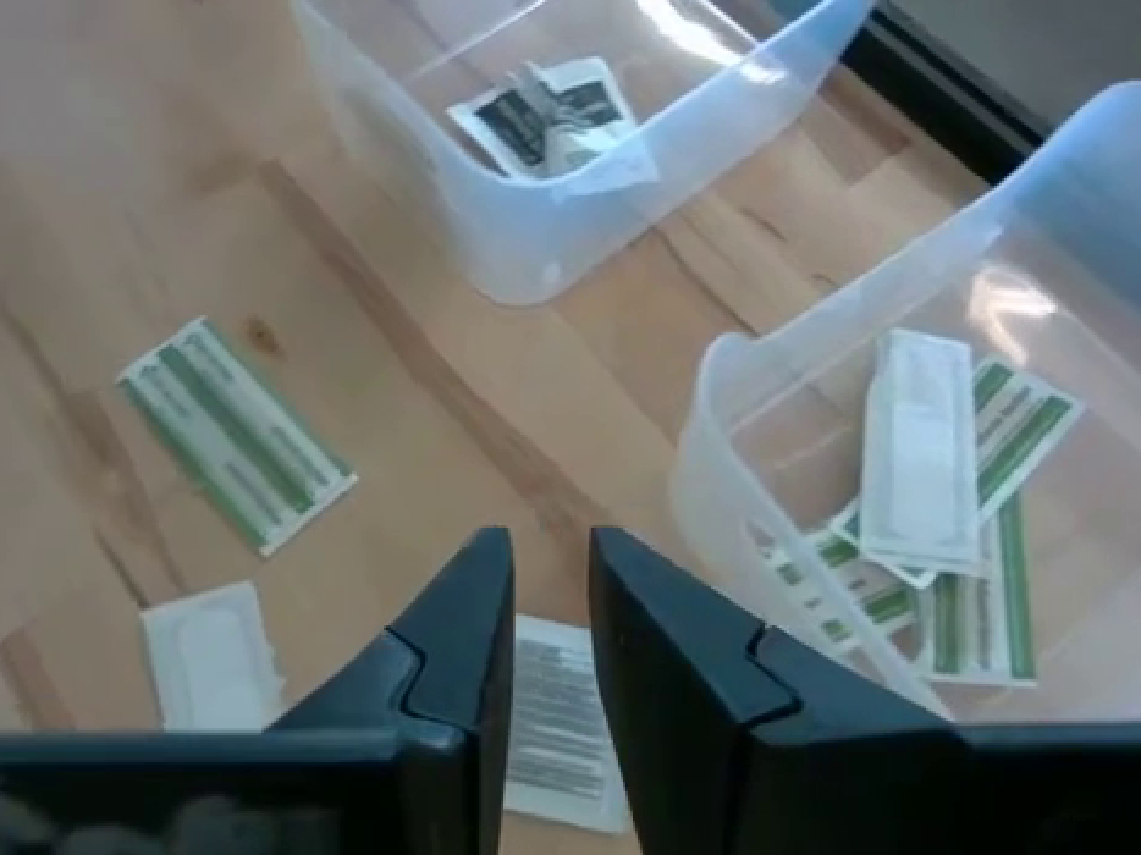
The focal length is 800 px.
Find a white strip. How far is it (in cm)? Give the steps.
Pixel: (211, 655)
Edge pixels: (154, 677), (273, 651)
Size in pixels = sqrt((273 - 154)^2 + (677 - 651)^2) = 122 px
Real size ≈ 3.7 cm
Distance = focal length * real size / size in pixels = 800 * 3.7 / 122 = 24.3 cm
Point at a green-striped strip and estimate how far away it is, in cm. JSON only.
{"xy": [1010, 521], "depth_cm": 25.1}
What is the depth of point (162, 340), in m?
0.29
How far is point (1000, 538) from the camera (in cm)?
24.9
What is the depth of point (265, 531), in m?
0.26
